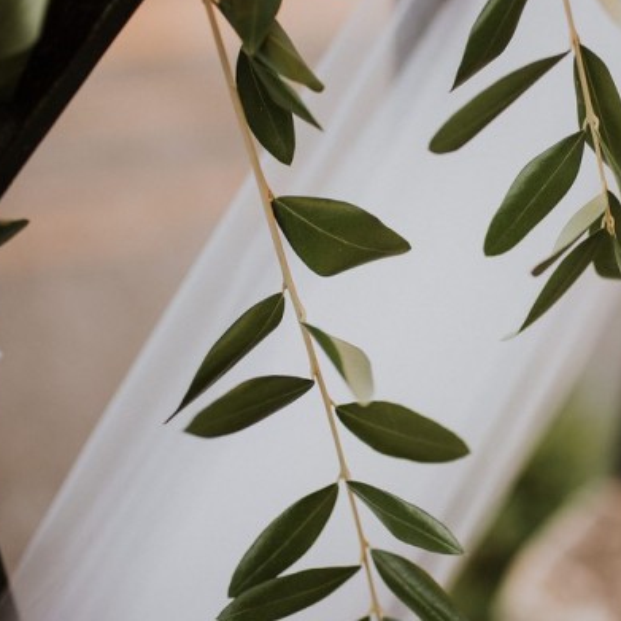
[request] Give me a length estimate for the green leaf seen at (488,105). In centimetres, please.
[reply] around 5.3cm
